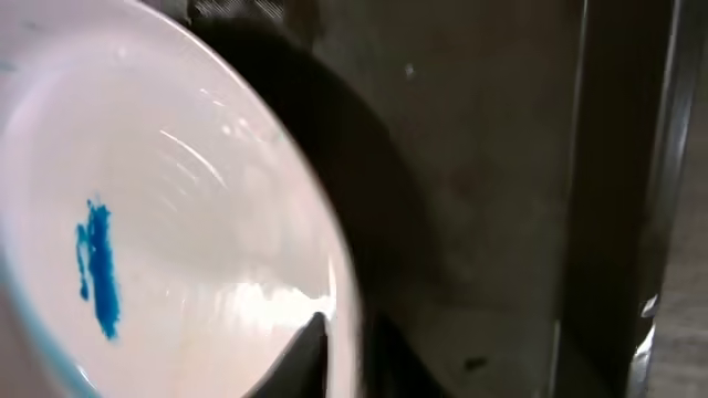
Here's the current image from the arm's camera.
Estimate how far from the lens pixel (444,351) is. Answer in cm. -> About 11 cm
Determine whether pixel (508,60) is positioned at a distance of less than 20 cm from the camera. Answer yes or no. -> Yes
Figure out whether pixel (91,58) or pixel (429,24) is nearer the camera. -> Pixel (429,24)
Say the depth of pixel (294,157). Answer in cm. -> About 10 cm
